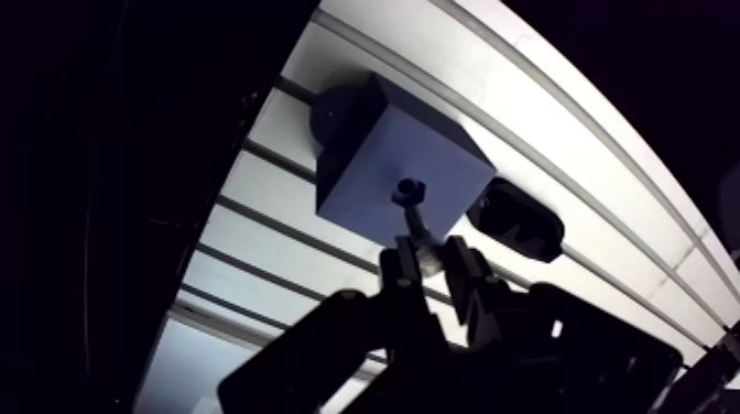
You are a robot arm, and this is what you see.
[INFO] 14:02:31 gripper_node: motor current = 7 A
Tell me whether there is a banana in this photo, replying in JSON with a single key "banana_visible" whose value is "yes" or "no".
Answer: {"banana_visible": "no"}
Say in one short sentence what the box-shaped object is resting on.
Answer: The box-shaped object is on a pale surface with dark grooves.
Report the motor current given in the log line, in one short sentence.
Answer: The motor current is 7 A.
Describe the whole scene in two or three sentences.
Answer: A dark two-fingered gripper reaches in from the bottom of the view over a pale, slatted surface. A bluish-grey box with a dark knob-like fitting on its face sits near the middle, with dark rounded objects on either side of it. The surroundings beyond the surface are almost entirely black.
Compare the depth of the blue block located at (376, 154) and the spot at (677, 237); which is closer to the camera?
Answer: the blue block located at (376, 154)
